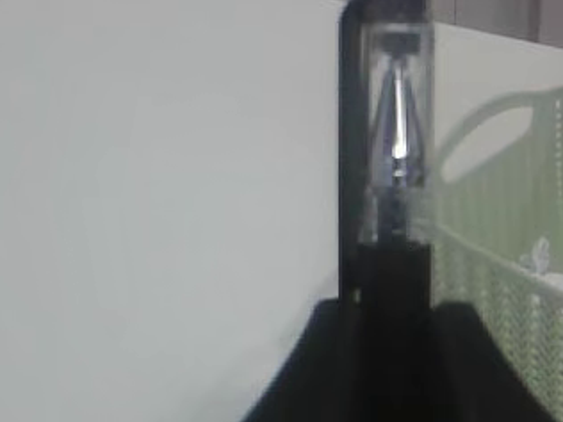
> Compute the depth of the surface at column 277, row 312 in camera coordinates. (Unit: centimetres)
41.9 centimetres
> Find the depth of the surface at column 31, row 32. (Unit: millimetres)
756 millimetres
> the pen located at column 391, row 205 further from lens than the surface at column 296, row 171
No
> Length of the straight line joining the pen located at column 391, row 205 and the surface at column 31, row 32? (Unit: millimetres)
698 millimetres
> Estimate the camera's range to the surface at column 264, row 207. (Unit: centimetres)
49.8 centimetres
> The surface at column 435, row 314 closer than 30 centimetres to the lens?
Yes
